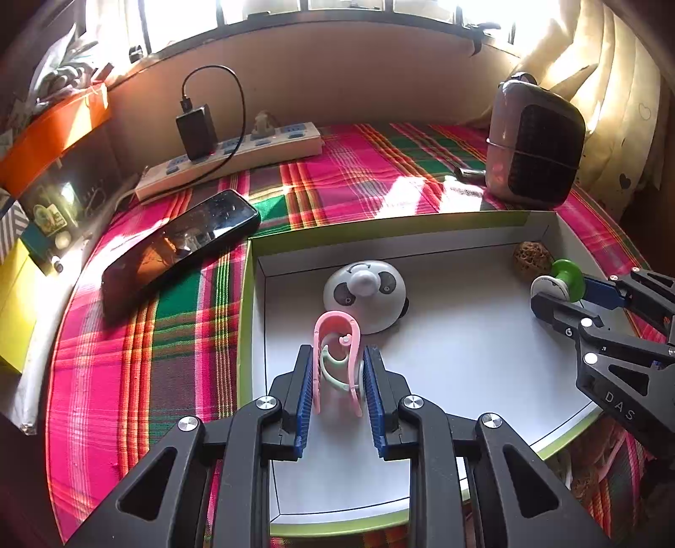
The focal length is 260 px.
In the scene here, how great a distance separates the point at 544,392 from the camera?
0.353 ft

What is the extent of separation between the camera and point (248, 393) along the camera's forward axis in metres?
0.104

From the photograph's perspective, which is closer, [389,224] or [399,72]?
[389,224]

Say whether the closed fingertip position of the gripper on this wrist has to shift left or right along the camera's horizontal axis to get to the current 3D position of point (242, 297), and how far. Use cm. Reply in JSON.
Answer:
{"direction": "left", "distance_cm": 4.6}

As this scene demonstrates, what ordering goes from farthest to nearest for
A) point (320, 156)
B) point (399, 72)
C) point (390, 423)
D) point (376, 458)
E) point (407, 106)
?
point (407, 106), point (399, 72), point (320, 156), point (376, 458), point (390, 423)

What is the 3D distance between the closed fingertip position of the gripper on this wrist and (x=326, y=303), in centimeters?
2.7

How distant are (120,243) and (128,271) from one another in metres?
0.088

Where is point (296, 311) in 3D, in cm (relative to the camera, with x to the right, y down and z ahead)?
(-2.4, 1.4, 15.0)

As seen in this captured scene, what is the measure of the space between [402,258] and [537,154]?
0.177m

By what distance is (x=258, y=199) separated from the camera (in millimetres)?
231

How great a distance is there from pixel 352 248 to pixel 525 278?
12.7 centimetres

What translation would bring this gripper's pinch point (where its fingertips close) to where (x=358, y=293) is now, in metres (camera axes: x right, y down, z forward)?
(0.011, -0.031, 0.002)

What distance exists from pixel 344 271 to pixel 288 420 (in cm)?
8.5

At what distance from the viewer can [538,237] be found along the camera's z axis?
0.560ft

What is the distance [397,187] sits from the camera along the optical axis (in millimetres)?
233

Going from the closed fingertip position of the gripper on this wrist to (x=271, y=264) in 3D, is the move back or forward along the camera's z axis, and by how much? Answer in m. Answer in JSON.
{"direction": "forward", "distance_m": 0.029}

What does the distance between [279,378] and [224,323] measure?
7.4 centimetres

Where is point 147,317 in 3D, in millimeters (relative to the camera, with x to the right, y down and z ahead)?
(-138, 22, 152)

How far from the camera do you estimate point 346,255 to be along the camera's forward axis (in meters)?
0.162

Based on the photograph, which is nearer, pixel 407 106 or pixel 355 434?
pixel 355 434

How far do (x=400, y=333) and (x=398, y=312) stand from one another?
1.2 centimetres

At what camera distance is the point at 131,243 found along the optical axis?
21.1 cm

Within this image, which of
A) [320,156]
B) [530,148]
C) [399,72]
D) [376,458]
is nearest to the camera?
[376,458]

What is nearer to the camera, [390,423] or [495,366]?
[390,423]

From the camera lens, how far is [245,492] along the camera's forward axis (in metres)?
0.042

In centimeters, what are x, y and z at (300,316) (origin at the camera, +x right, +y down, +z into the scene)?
(-2.2, 1.7, 14.8)

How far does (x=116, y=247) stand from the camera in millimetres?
211
